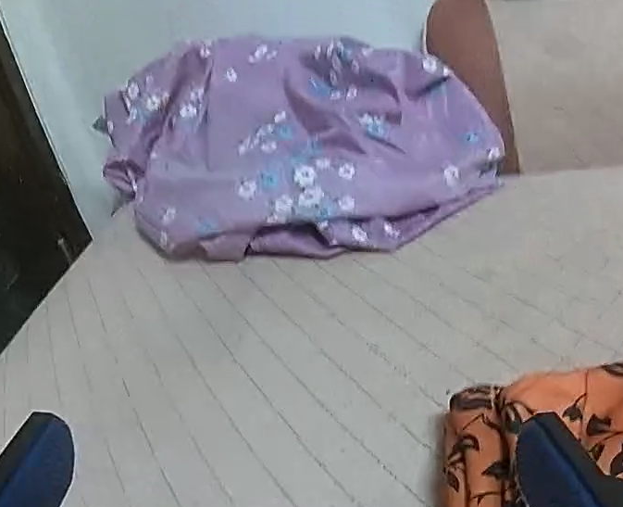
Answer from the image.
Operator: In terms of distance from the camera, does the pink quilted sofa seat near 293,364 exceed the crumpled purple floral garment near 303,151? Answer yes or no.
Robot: No
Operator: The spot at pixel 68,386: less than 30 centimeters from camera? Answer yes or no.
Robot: No
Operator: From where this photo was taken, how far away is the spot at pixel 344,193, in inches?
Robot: Close to 22.0 inches.
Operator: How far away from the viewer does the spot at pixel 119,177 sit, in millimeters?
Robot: Approximately 771 millimeters.
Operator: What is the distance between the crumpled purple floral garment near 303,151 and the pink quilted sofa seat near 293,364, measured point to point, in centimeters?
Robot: Looks like 25.4 centimeters.
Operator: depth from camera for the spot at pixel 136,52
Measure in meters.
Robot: Its depth is about 0.970 meters.
